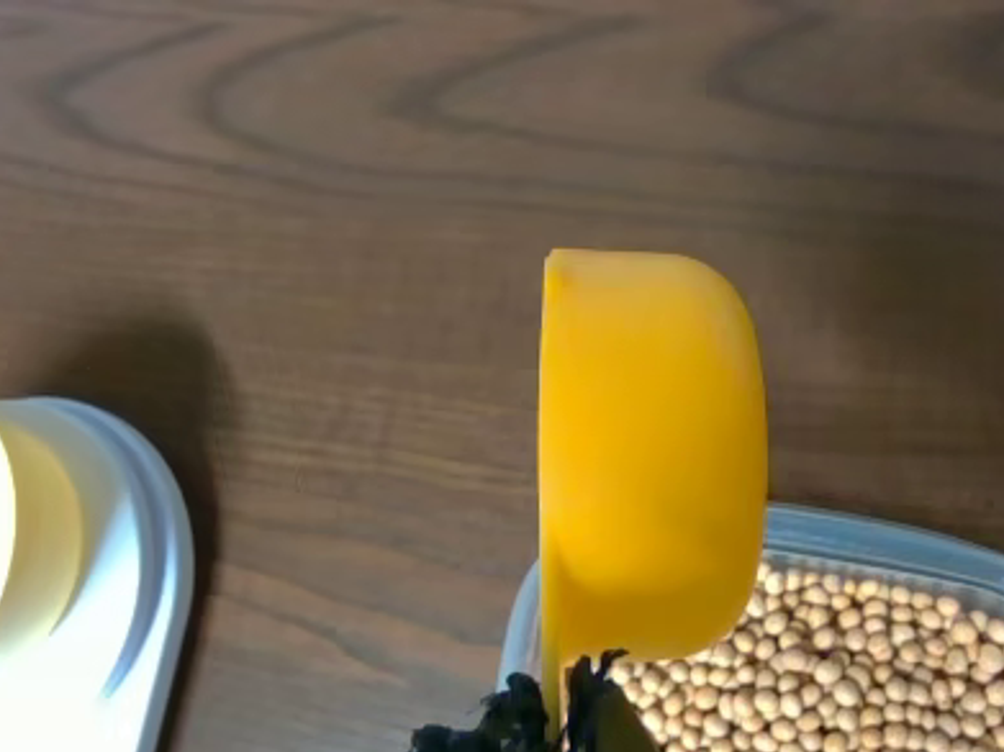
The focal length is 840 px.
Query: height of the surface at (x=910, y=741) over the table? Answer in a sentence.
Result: Its height is 0.051 m.
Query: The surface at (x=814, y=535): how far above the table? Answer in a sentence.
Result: It's 0.067 m up.
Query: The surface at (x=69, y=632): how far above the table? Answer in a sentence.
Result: Its height is 0.038 m.
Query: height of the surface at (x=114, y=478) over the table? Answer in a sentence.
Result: Its height is 0.037 m.
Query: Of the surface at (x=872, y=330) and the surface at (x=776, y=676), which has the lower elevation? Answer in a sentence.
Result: It's the surface at (x=872, y=330).
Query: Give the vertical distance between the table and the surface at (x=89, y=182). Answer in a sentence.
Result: Its height is 0.000 m.
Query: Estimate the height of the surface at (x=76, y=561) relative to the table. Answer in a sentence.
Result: It's 0.043 m up.
